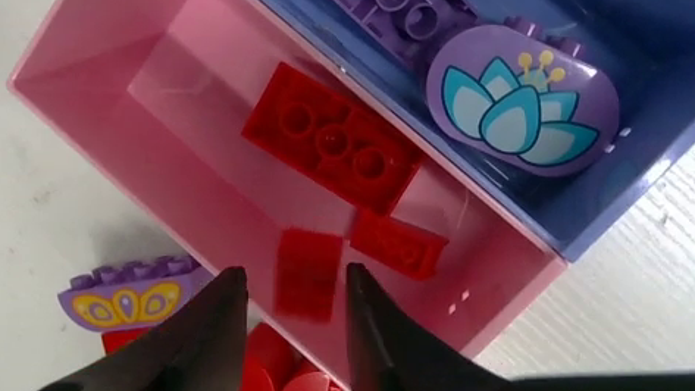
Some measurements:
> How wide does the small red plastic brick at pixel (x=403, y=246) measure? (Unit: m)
0.02
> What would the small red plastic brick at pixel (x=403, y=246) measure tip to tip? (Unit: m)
0.03
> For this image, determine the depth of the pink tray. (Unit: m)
0.25
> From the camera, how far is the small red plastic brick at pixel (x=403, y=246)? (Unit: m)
0.23
